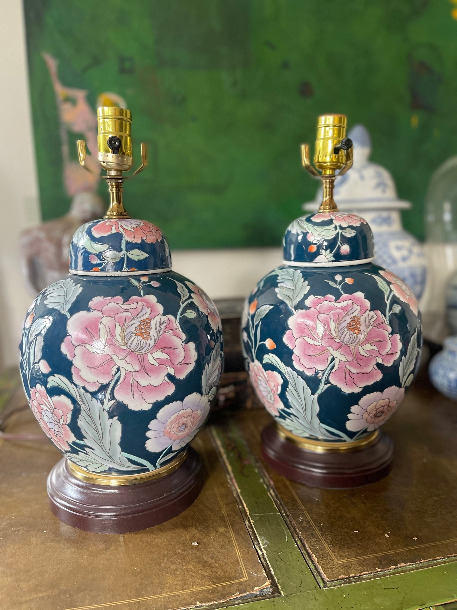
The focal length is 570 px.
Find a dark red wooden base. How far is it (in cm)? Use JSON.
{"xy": [123, 499], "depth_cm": 58.0}
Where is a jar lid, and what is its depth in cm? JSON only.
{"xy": [119, 248], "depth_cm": 56.3}
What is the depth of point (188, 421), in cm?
57.6
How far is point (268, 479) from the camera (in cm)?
66.1
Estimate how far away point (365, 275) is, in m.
0.611
